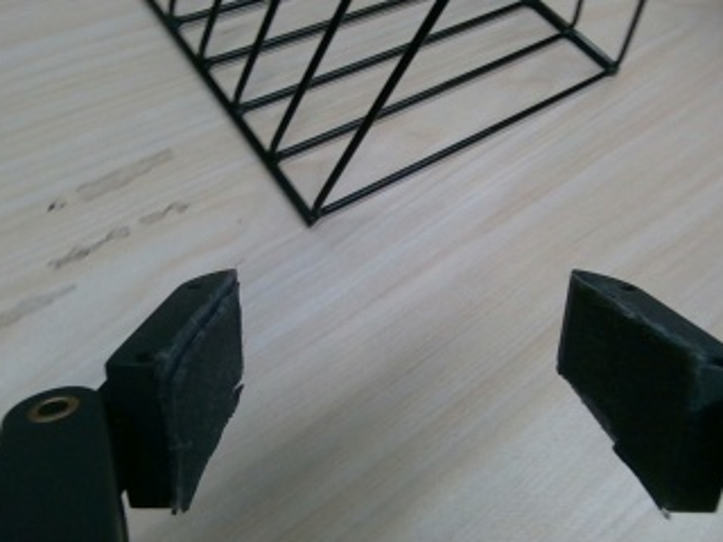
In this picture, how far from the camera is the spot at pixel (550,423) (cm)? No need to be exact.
Roughly 17 cm
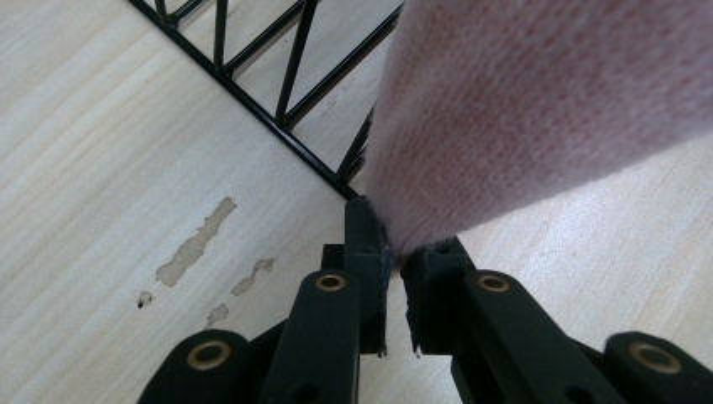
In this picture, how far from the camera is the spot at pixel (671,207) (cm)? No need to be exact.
Roughly 15 cm
